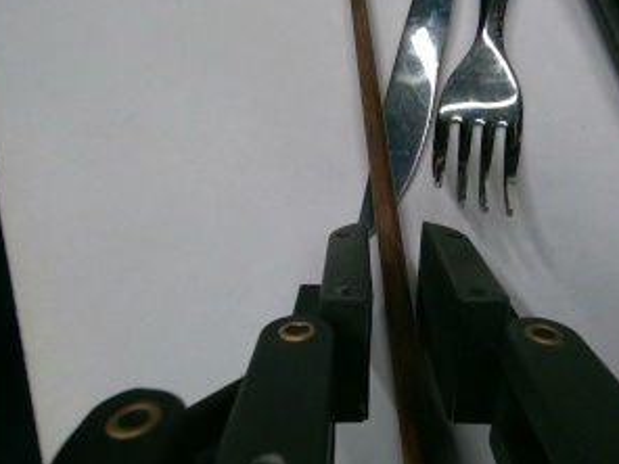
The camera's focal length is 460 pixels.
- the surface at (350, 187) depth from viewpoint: 0.127 metres
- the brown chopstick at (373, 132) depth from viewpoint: 0.130 metres
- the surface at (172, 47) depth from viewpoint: 0.171 metres
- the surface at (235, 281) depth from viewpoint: 0.123 metres
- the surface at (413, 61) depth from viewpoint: 0.140 metres
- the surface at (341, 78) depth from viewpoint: 0.145 metres
